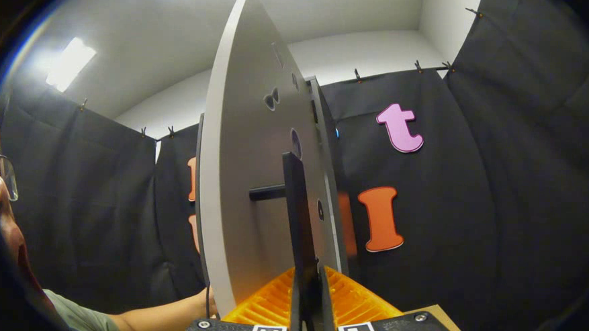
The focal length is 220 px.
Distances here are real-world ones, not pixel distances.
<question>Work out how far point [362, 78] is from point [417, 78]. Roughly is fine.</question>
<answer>26 cm</answer>
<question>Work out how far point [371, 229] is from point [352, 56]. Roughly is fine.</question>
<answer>171 cm</answer>
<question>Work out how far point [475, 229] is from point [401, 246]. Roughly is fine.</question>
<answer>28 cm</answer>
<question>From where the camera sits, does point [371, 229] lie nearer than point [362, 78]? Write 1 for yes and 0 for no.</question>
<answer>1</answer>
